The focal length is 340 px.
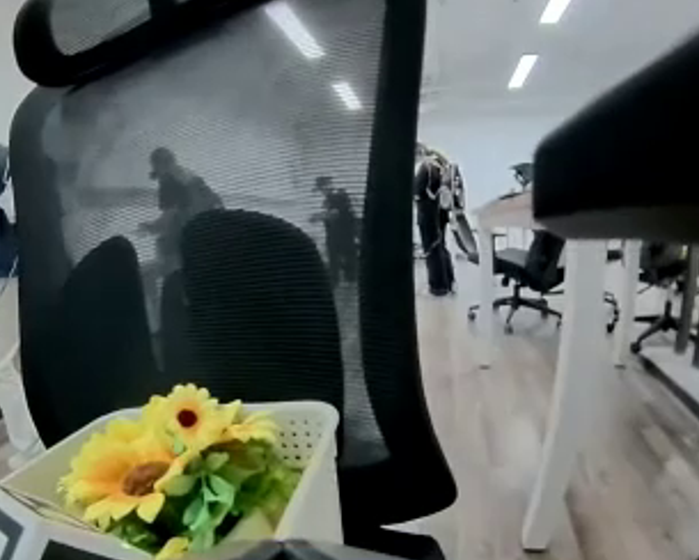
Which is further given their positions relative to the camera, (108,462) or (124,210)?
(124,210)

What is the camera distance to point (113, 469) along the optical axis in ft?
0.574

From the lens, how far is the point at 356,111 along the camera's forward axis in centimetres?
29.0

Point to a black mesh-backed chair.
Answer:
(216,164)

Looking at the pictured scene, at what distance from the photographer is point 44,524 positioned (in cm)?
8.2

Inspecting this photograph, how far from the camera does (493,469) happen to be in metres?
0.955

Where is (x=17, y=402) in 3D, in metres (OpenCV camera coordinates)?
(-1.347, 0.432, 0.956)

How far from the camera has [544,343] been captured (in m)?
2.026

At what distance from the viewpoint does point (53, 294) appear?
306 mm

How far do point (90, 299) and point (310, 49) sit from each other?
12.77 inches

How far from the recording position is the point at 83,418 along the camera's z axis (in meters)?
0.290

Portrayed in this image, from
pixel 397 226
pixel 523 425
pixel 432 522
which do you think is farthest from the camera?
pixel 523 425

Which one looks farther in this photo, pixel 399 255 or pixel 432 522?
pixel 432 522

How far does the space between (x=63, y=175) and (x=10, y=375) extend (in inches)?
50.17

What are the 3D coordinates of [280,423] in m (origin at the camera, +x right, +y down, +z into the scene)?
(-0.053, 0.113, 0.255)

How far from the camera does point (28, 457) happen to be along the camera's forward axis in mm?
949

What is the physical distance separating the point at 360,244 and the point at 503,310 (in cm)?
272.7

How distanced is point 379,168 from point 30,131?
17.68 inches
